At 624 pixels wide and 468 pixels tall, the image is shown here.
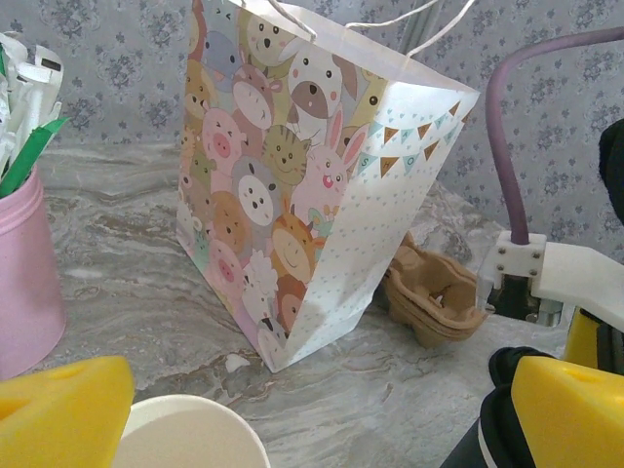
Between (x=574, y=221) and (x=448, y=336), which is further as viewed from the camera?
(x=574, y=221)

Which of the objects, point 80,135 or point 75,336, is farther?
point 80,135

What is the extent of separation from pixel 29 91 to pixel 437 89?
239 mm

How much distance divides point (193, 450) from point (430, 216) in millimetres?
561

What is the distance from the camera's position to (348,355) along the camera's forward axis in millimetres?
393

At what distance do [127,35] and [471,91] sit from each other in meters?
0.494

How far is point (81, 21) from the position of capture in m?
0.492

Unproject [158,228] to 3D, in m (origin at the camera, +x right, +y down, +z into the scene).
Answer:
(-0.192, -0.007, 0.464)

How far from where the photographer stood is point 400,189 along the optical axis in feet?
0.908

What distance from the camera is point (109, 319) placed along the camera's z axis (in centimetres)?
35.1

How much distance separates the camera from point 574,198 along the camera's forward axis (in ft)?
2.264

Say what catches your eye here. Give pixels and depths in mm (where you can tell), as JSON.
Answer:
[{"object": "brown cup carrier", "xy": [434, 292]}, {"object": "cartoon-printed paper bag", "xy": [302, 175], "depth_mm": 268}]

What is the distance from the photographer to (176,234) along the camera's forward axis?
0.452m

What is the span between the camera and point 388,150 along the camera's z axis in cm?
24.1

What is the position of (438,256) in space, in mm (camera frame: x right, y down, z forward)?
(148, 27, 465)

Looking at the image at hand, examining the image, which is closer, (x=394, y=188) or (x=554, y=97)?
(x=394, y=188)

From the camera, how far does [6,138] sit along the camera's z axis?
0.197 m
